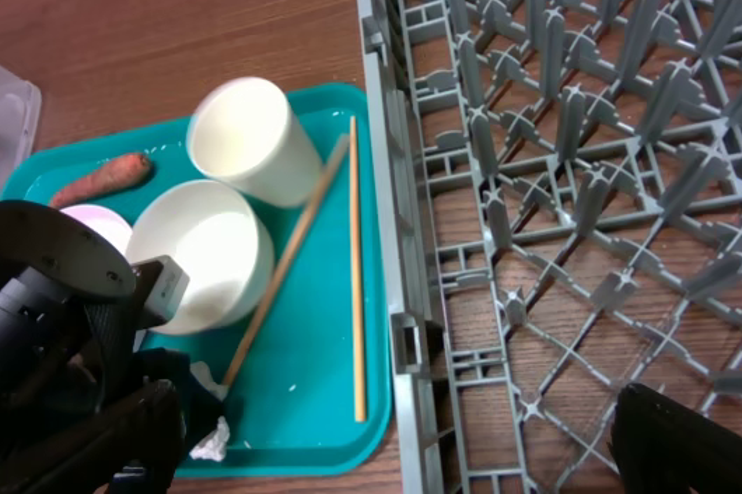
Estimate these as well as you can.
Q: what is distance of the white cup near column 252, row 151 to the camera
In cm, please. Leave out the unit.
A: 30.3
Q: More than 20 cm wide: is that true of the white cup near column 252, row 151?
A: No
Q: The teal tray or the carrot: which one is nearer the camera?
A: teal tray
